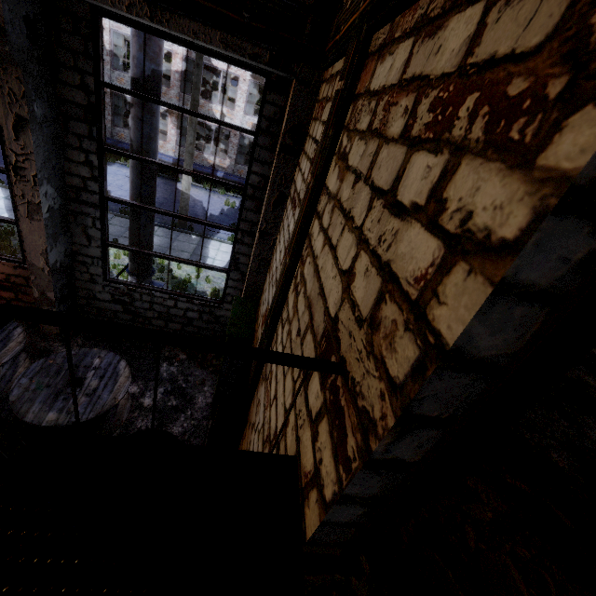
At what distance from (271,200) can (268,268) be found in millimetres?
1440

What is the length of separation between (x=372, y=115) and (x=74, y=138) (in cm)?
624

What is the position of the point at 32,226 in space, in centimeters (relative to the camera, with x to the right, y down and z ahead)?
(-503, -135, 564)

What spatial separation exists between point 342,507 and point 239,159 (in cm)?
3269

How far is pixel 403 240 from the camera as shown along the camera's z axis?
117 centimetres

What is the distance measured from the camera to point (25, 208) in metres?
5.45

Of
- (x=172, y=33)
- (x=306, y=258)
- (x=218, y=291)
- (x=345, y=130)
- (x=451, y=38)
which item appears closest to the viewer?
(x=451, y=38)

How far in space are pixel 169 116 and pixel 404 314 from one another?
1037 inches

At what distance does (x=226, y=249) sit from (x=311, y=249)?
12.8 metres

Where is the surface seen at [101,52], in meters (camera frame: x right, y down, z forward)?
(-3.32, -4.15, 5.04)

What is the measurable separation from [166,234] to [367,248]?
14.7 metres

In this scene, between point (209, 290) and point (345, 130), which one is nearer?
point (345, 130)

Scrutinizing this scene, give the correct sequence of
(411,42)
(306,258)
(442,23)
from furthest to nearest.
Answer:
(306,258), (411,42), (442,23)

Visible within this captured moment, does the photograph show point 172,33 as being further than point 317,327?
Yes

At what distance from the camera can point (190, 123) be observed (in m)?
13.0

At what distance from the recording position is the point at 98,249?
6.77m

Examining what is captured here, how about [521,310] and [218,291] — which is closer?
[521,310]

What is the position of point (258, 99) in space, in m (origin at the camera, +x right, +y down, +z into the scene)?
(-5.87, -29.50, 44.22)

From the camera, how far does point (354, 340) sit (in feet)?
4.65

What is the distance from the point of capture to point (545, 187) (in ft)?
2.11

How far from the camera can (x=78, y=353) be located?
531 centimetres

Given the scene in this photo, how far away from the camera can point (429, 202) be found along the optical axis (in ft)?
3.46

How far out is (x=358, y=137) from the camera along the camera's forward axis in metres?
2.06
